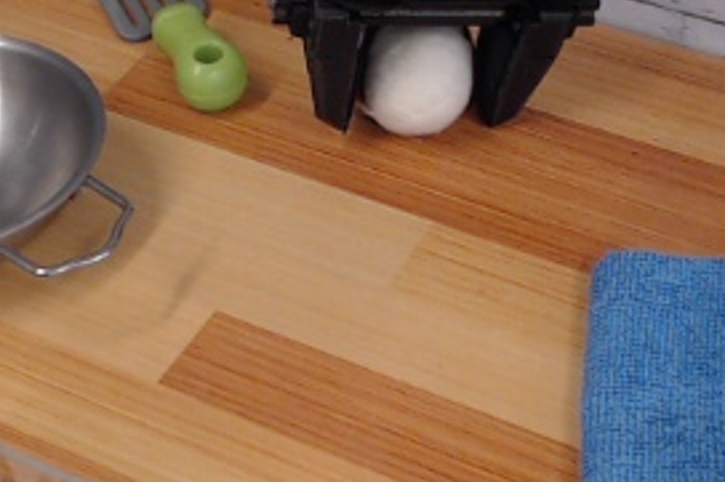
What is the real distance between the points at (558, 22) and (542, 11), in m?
0.006
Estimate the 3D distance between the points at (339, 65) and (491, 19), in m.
0.049
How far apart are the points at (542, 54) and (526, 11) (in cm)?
1.6
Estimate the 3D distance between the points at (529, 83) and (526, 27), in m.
0.025
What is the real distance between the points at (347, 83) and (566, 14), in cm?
6.9
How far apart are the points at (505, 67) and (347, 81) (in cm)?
5.2
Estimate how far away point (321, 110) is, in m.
0.501
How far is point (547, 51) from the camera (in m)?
0.494
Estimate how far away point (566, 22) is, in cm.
48.6
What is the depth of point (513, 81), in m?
0.503
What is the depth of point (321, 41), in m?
0.474
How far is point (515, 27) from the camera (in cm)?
48.8
